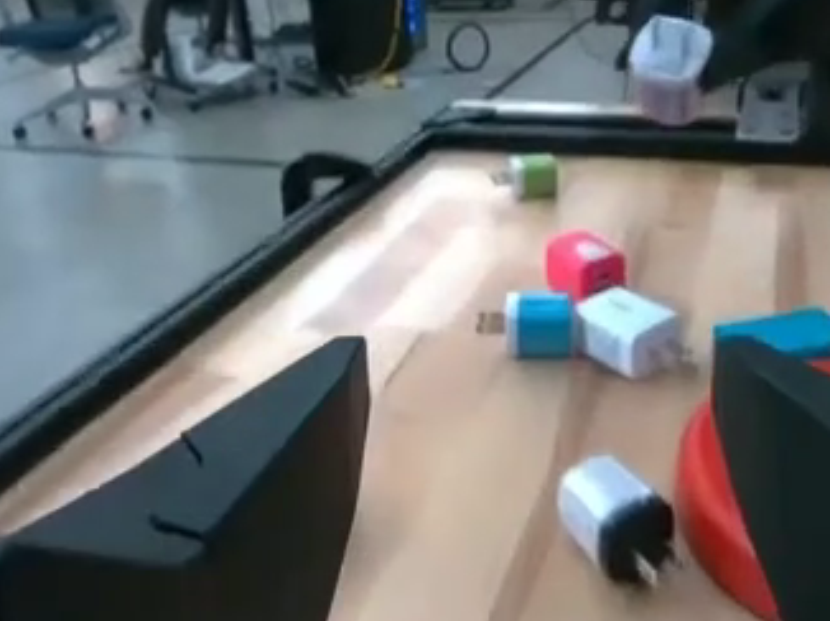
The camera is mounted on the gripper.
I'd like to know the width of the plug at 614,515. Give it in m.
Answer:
~0.033 m
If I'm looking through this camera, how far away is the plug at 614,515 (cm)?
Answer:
~28.9 cm
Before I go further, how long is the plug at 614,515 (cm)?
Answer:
~4.7 cm
